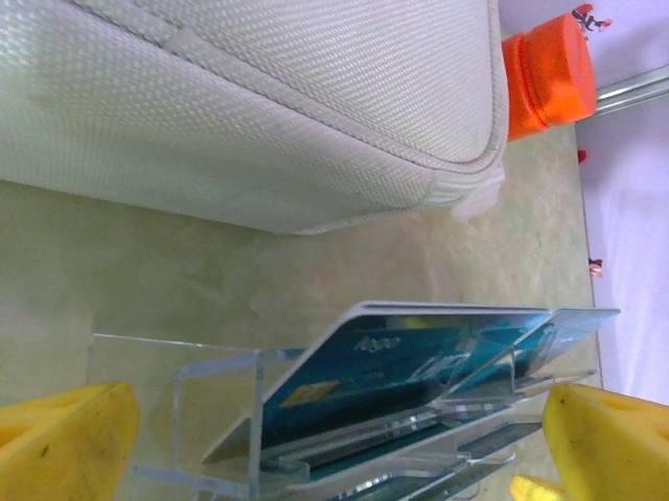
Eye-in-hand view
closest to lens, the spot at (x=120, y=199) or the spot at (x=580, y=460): spot at (x=580, y=460)
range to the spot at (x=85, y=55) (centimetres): 6.6
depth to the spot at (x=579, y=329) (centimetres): 17.0
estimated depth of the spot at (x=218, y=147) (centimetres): 9.4
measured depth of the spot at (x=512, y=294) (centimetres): 37.4
